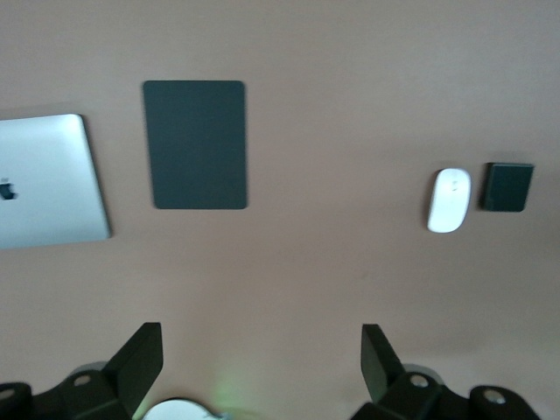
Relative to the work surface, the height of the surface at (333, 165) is 0.000 meters.
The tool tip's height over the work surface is 0.428 meters.
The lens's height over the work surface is 0.569 meters.
